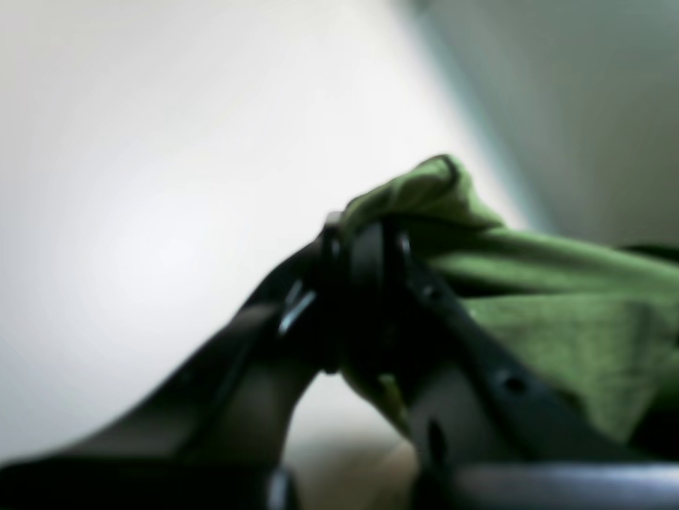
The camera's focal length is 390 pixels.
Q1. Depth to the point at (41,309), please. Give it in metres. Leave out the unit.
A1. 0.174

Q2. Which one is closer up, the point at (199,287) or the point at (117,372)?
A2. point at (117,372)

Q3. Depth estimate for the point at (229,368), please. Give it in metres. Leave out the unit.
A3. 0.066

